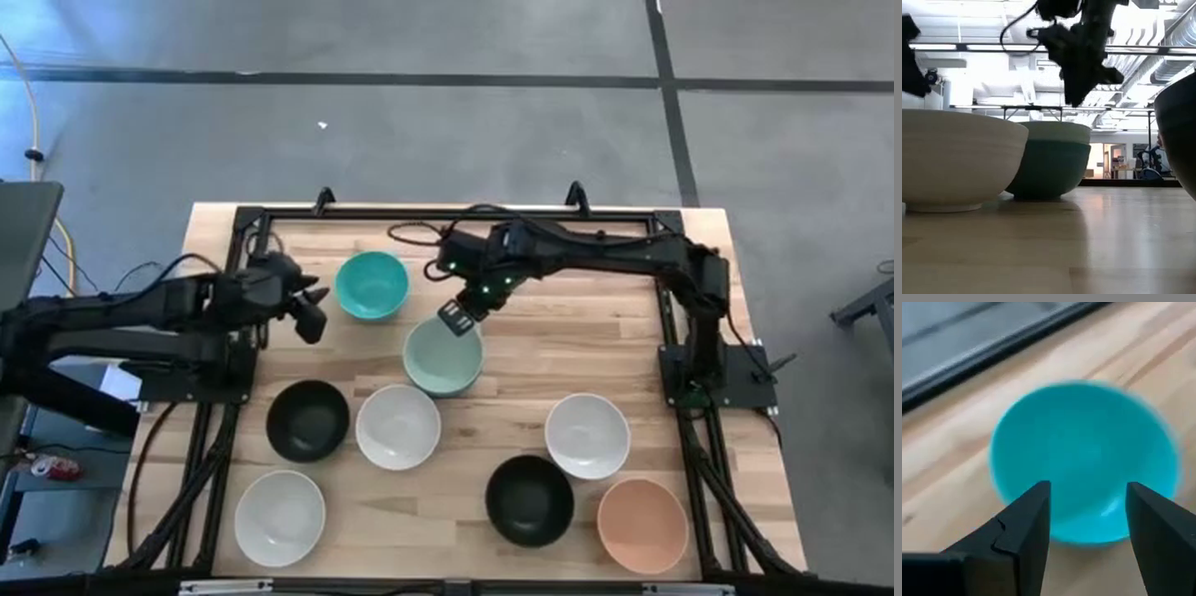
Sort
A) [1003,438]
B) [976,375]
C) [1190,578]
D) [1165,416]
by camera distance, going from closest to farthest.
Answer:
[1190,578], [1003,438], [1165,416], [976,375]

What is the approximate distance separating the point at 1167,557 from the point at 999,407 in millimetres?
303

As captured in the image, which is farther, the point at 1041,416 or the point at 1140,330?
the point at 1140,330

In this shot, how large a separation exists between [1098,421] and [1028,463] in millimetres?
80

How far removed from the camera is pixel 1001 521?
75 mm

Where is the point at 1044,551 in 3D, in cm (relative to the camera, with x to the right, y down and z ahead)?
(-0.1, 3.1, 9.1)

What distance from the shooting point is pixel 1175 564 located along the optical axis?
6.9cm

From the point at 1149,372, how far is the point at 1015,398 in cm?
18.3

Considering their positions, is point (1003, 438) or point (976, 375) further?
point (976, 375)

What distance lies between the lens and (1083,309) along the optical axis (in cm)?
45.0

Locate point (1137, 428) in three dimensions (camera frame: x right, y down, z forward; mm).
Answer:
(81, -19, 270)

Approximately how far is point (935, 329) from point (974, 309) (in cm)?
30.3

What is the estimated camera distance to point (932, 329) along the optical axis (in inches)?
71.68

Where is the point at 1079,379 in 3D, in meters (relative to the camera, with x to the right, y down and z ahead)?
(0.040, -0.089, 0.382)

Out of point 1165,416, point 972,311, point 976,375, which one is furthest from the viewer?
point 972,311

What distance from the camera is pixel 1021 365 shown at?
0.393 meters

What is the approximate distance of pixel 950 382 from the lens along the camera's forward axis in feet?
1.191

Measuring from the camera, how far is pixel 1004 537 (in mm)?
67

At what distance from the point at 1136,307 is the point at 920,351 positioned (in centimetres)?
153.7

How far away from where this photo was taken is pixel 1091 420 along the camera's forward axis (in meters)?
0.291

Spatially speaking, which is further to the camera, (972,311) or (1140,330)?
(972,311)

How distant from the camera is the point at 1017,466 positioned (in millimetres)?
262

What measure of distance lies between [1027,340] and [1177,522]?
1.254 feet
